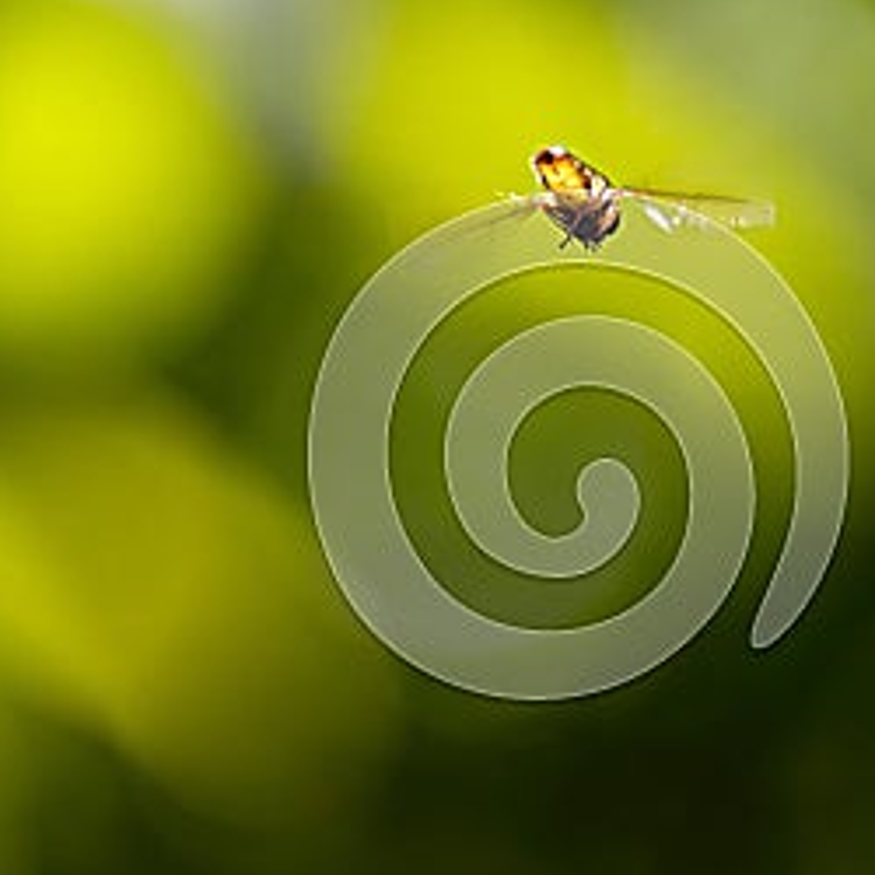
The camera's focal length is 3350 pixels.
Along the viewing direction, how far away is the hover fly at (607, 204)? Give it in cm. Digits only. 21.0
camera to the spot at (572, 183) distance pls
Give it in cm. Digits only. 20.9
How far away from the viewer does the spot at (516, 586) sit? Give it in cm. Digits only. 20.9
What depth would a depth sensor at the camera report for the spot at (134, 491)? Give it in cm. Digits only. 20.5
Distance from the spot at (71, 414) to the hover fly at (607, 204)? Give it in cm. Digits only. 3.6
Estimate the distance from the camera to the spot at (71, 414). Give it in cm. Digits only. 20.4
